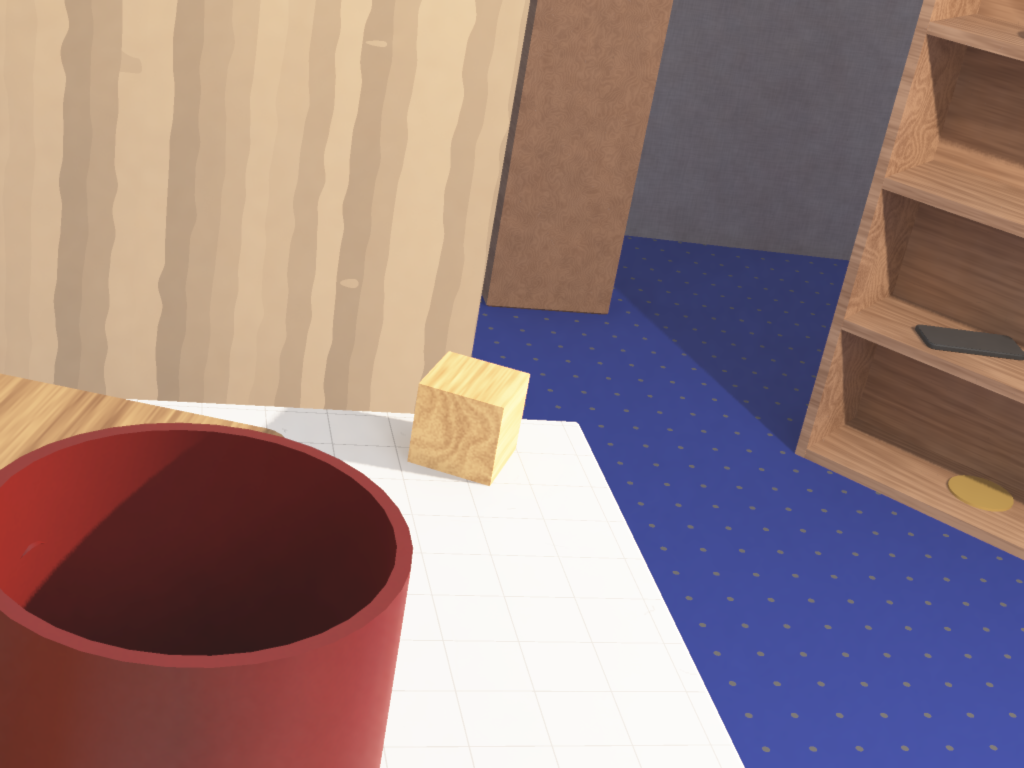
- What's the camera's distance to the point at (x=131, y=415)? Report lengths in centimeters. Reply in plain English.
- It's 51.8 cm away.
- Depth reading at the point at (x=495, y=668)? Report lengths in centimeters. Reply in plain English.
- Estimated at 42.0 cm.
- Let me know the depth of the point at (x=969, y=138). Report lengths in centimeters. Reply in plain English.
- 196.3 cm, roughly.
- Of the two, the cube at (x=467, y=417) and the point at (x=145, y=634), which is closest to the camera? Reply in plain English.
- The point at (x=145, y=634) is closest.
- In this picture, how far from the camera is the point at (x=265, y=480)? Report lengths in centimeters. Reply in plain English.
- The point at (x=265, y=480) sits about 29.0 cm away.
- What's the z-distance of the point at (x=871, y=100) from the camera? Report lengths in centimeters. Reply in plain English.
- It's about 274.0 cm away.
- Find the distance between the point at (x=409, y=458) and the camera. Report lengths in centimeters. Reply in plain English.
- 52.0 cm or so.
